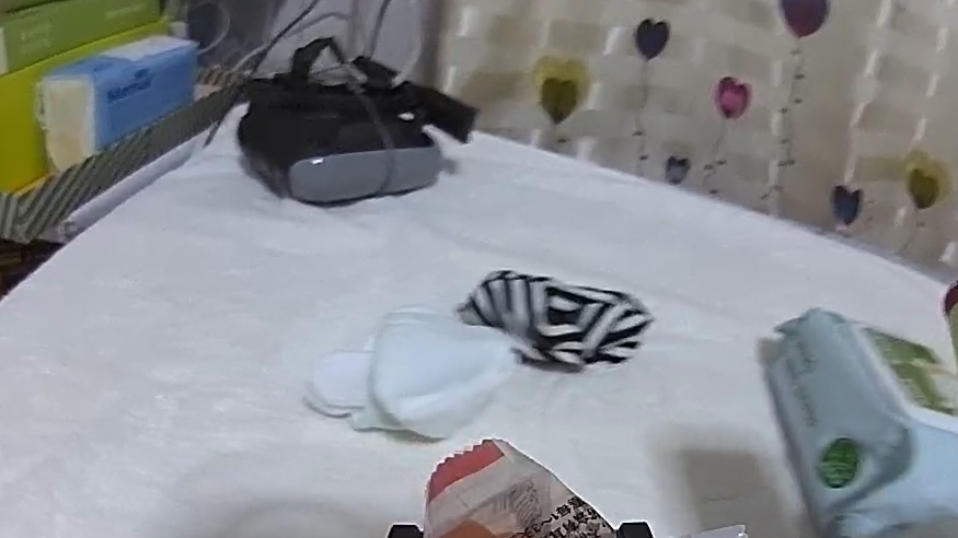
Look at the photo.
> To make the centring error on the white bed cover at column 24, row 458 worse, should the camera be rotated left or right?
right
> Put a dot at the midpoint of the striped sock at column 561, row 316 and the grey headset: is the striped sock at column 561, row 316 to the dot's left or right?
right
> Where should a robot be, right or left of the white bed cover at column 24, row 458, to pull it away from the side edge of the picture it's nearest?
right
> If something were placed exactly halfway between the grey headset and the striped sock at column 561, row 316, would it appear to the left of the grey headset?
no
